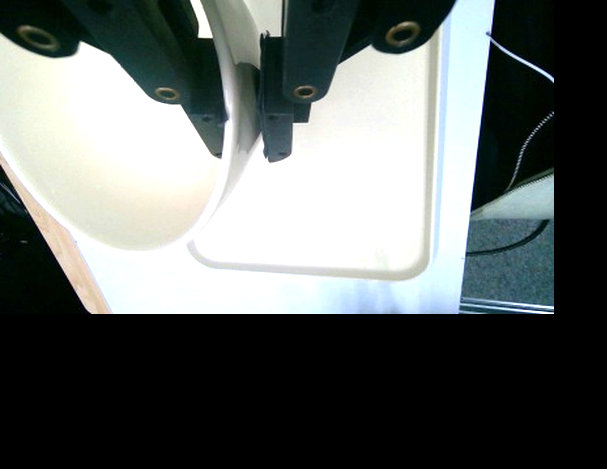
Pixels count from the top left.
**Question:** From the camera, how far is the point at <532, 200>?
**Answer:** 11.0 in

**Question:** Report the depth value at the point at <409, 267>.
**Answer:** 11.2 in

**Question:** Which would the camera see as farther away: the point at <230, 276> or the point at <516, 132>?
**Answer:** the point at <230, 276>

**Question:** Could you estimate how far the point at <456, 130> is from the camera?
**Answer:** 8.8 in

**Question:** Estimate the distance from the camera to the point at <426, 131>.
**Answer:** 9.0 in

